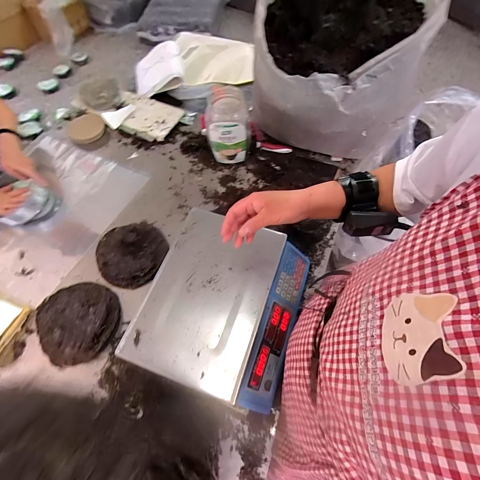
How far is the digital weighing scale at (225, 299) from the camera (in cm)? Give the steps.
Edge pixels: (270, 229), (201, 392)
True span ≈ 37.0 cm
Apparent span = √((270 - 201)² + (392 - 229)²) = 177 px
Focal length ≈ 250 px
Distance from the camera = focal length · true span / apparent span = 250 · 37.0 / 177 = 52.3 cm
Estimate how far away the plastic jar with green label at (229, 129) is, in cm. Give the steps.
Edge pixels: (227, 85), (226, 164)
True span ≈ 26.1 cm
Apparent span = √((227 - 226)² + (164 - 85)²) = 79 px
Distance from the camera = focal length · true span / apparent span = 250 · 26.1 / 79 = 82.6 cm
